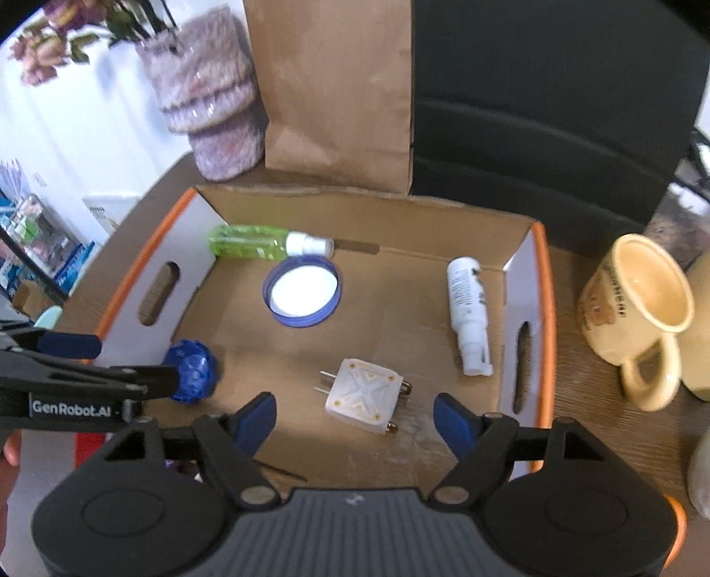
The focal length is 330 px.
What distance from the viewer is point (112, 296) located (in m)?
0.332

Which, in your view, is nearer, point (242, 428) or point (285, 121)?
point (242, 428)

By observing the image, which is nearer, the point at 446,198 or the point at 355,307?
the point at 355,307

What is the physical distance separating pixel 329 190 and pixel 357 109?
0.115m

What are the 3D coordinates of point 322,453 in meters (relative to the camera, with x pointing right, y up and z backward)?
(-0.025, -0.096, -0.224)

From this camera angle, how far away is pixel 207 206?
308 mm

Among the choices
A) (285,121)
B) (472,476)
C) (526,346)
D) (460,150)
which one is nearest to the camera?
(472,476)

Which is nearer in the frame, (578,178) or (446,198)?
(578,178)

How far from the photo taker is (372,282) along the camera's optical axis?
29.4 cm

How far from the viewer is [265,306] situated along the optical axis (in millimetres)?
293

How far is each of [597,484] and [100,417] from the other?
0.169 metres

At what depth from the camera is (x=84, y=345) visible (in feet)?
0.557

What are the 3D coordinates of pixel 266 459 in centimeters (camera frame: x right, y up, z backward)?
(-6.8, -10.3, -22.5)

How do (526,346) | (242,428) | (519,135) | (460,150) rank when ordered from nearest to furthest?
(242,428)
(526,346)
(519,135)
(460,150)

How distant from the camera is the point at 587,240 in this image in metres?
0.273

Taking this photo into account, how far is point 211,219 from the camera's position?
1.036 ft

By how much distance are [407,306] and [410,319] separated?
0.040 ft

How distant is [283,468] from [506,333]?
20.3cm

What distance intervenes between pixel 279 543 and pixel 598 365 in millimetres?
294

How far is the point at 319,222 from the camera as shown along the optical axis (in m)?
0.300

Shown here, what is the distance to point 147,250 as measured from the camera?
253 millimetres

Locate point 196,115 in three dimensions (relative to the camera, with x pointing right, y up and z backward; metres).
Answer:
(-0.193, 0.248, -0.306)

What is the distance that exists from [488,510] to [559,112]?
0.284 m
